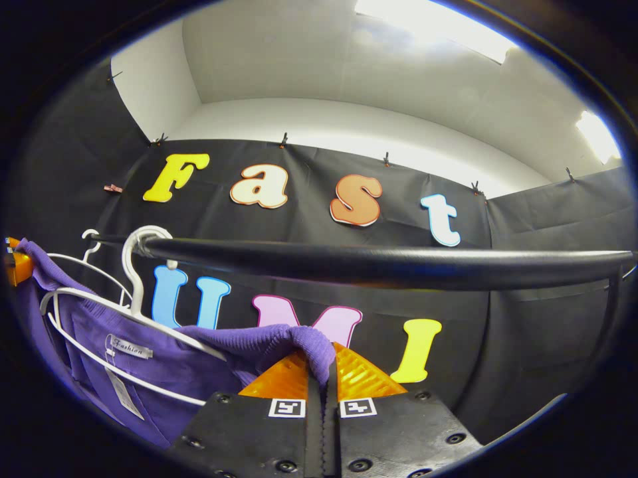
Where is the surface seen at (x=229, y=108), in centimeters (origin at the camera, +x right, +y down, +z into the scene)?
(-91.1, -152.0, 163.7)

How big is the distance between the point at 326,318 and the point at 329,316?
1.0 cm

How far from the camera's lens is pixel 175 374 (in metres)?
0.127

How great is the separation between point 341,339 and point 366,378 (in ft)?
1.669

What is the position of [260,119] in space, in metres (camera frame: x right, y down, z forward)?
(-0.513, -1.199, 1.551)

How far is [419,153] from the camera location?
4.519 ft

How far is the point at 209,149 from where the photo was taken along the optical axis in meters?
0.838

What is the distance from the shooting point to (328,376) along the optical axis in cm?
8.7

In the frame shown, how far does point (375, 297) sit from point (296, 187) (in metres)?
0.522

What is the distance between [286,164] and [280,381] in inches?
34.08

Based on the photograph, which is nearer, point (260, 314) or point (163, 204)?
point (260, 314)

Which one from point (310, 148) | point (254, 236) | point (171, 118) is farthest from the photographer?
point (171, 118)

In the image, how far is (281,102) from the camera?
5.622 feet

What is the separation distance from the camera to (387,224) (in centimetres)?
73.8

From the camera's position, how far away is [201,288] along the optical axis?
1.849 ft

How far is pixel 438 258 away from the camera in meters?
0.066

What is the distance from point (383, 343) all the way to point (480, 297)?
48.3 cm

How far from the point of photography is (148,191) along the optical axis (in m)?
0.694

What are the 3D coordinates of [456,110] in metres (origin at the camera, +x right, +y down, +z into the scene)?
(1.296, -1.401, 1.334)

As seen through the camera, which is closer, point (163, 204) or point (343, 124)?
point (163, 204)

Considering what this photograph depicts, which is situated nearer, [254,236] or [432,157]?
[254,236]

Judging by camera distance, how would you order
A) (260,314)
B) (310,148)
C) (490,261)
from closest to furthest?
(490,261), (260,314), (310,148)

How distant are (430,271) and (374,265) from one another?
0.066 feet
